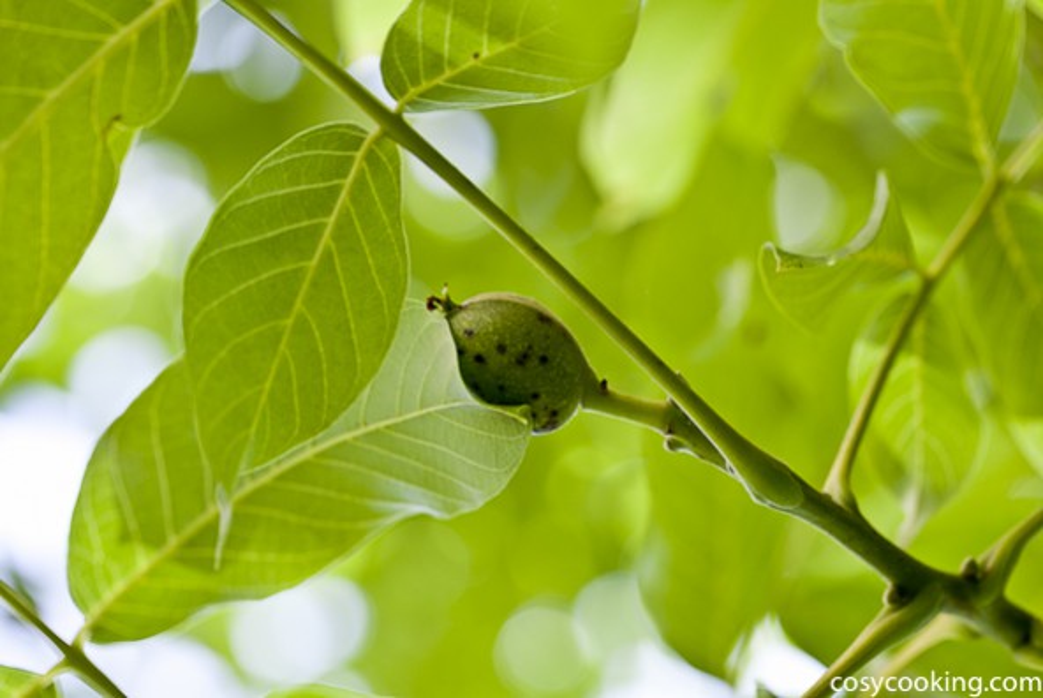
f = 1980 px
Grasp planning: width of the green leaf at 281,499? approximately 4.7 centimetres
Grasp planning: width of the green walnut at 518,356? approximately 1.9 centimetres
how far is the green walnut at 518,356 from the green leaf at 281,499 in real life approximately 6.8 centimetres
